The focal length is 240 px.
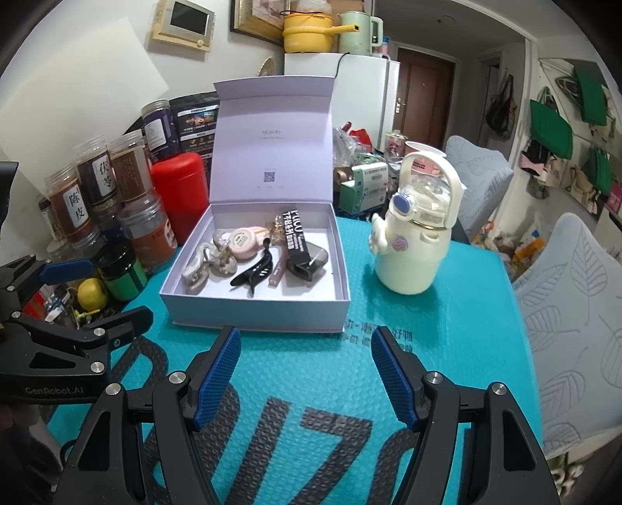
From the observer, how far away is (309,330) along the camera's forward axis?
27.6 centimetres

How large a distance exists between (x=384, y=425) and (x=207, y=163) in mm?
514

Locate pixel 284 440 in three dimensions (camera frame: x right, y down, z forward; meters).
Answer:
(-0.021, 0.167, 0.182)

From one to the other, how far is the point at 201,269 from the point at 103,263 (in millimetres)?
157

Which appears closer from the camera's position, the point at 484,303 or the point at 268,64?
the point at 484,303

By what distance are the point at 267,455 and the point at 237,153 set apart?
449 millimetres

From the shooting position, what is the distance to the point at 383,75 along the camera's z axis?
733 mm

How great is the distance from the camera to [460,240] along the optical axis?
464 mm

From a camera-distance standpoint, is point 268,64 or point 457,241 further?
point 268,64

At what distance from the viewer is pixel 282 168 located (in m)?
0.39

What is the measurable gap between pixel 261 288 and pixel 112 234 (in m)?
0.27

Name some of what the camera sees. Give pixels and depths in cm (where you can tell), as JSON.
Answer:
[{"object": "black carton", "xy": [297, 239], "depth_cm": 32.2}, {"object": "black clip", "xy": [255, 274], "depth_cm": 32.1}, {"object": "slim pink tube", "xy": [277, 272], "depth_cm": 33.3}, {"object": "jars", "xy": [97, 187]}, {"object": "box", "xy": [257, 315], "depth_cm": 25.7}, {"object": "teal mat", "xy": [311, 389], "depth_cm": 22.5}]

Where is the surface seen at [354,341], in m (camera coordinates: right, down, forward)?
(0.057, 0.091, 0.271)

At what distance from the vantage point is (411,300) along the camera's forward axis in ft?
1.05

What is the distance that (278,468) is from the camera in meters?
0.16

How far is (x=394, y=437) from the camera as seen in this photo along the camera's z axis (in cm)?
18.1

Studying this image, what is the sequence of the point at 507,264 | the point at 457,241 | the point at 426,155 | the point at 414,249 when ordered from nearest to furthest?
the point at 426,155
the point at 414,249
the point at 457,241
the point at 507,264

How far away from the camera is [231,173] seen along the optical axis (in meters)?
0.39
